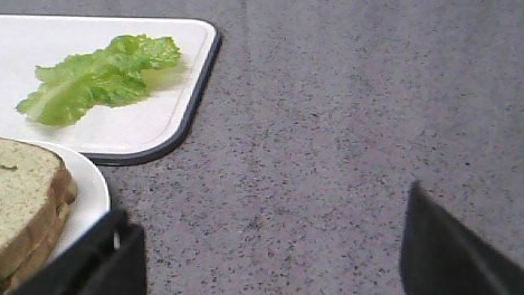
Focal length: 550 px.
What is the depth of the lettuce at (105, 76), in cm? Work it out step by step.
Physical span ≈ 15.1 cm
Edges: (18, 110), (179, 49)
Span in pixels = √((179 - 18)² + (110 - 49)²) = 172 px
Depth = focal length × physical span / span in pixels = 550 × 15.1 / 172 = 48.3 cm
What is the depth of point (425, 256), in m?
0.100
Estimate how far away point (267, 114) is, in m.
0.475
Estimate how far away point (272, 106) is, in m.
0.484
